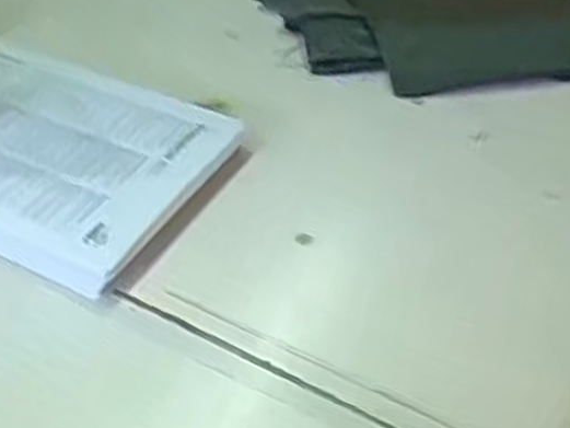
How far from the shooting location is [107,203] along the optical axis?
67.6cm

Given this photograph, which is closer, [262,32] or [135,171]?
[135,171]

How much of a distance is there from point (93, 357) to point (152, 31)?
21.33 inches

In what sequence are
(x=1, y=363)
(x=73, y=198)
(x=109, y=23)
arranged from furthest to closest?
1. (x=109, y=23)
2. (x=73, y=198)
3. (x=1, y=363)

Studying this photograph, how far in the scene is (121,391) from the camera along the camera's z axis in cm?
58.3

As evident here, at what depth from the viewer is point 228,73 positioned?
0.97 m

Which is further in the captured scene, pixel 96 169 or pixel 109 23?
pixel 109 23

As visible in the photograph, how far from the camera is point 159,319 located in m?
0.62

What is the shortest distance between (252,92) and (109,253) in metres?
0.38

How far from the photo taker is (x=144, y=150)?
72.8cm

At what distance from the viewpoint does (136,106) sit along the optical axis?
784 mm

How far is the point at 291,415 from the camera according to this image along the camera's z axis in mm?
566

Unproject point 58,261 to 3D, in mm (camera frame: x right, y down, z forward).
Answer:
(-171, 36, 642)

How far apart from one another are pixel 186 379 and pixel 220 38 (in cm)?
48.4

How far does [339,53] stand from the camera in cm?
91.5

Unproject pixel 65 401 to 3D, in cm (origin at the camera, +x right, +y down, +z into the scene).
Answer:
(-14.8, 12.6, 57.2)

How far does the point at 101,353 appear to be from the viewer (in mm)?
600

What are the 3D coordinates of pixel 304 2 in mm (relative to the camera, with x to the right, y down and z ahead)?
(23, -244, 991)

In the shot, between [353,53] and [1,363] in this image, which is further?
[353,53]

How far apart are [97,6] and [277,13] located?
25.2cm

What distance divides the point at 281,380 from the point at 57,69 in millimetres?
423

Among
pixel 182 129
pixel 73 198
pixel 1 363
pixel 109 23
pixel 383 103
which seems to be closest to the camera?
pixel 1 363

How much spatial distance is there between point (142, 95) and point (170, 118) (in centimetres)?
5.2
